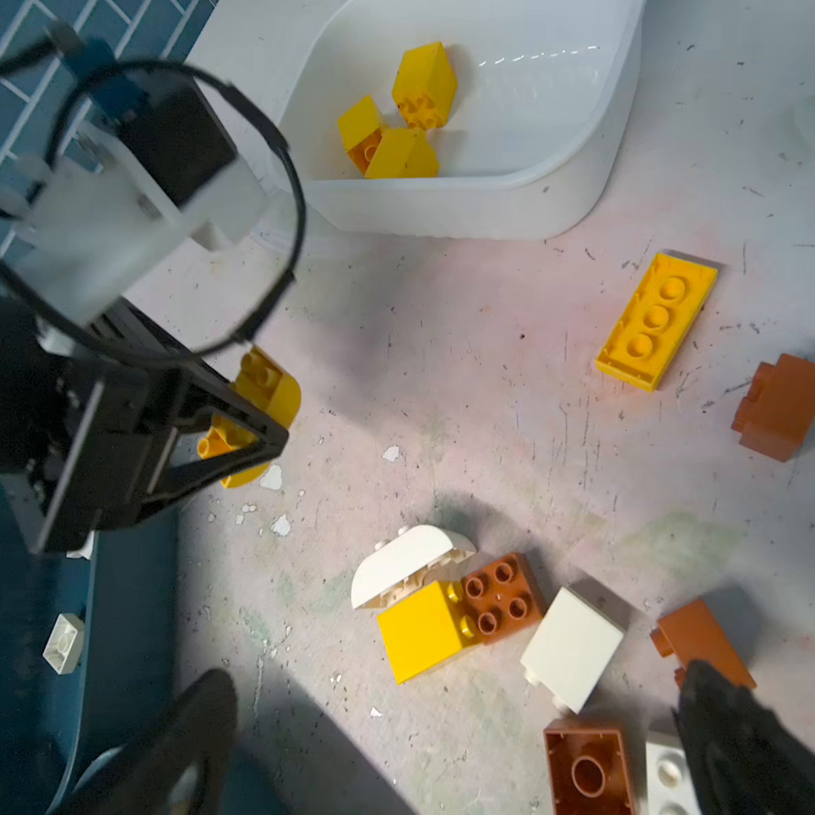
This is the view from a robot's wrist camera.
Poking the yellow lego at (x=648, y=335) so it moves toward the image's vertical centre line: right or left side? Answer in JSON.
Answer:
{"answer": "right"}
Would someone who claims the white container at (x=543, y=58) lies left of the image centre be mistaken? Answer in JSON.
Answer:
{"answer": "yes"}
